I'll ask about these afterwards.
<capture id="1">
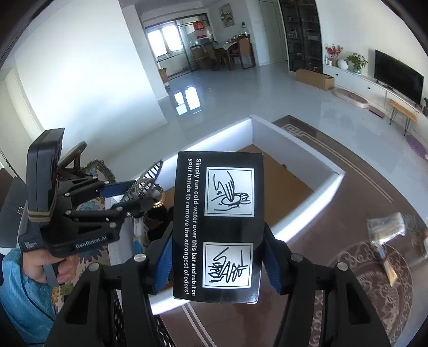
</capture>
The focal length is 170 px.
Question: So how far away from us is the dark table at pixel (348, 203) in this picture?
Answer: 297mm

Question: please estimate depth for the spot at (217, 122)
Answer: 1729mm

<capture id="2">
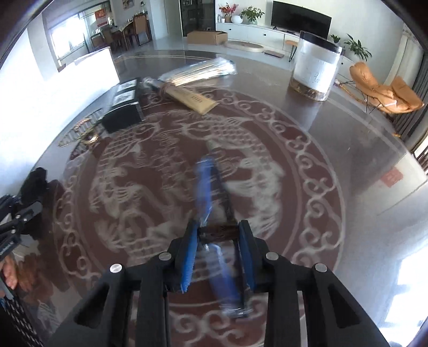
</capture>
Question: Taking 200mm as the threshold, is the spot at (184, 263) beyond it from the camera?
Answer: nope

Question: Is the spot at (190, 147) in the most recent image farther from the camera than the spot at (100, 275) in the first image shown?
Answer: yep

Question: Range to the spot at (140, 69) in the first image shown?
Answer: 1444mm

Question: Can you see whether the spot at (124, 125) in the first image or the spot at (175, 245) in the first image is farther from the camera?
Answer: the spot at (124, 125) in the first image

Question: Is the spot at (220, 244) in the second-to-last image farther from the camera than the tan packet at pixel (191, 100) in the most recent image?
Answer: nope

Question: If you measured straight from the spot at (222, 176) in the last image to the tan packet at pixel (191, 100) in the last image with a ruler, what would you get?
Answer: 119mm

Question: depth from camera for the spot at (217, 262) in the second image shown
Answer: 110mm

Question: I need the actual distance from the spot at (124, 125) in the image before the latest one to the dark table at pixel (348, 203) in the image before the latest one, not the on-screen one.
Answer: 2223mm

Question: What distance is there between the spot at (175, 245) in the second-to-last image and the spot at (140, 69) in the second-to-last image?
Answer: 2119mm

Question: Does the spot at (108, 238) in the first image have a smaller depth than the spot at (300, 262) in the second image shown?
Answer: nope

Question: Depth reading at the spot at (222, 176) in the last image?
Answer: 146mm

